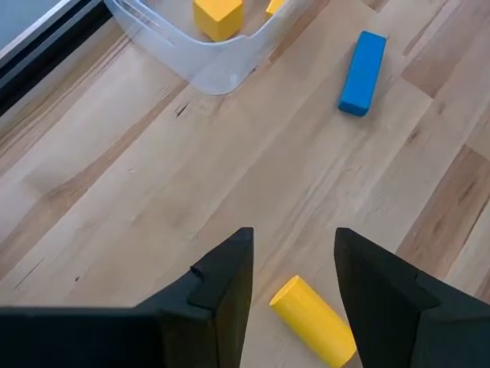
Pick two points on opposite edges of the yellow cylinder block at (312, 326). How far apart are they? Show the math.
Actual span ≈ 3.0 cm
Edge pixels: (300, 339), (331, 308)
Apparent span = √((331 - 300)² + (339 - 308)²) = 44 px
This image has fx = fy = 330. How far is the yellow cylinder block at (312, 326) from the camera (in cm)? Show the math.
Depth = focal length · actual span / apparent span = 330 · 3.0 / 44 = 22.5 cm
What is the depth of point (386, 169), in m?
0.280
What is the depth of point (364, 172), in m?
0.277
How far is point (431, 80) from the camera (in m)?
0.305
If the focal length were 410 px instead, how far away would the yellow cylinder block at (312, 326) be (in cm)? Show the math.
Depth = focal length · actual span / apparent span = 410 · 3.0 / 44 = 28.0 cm
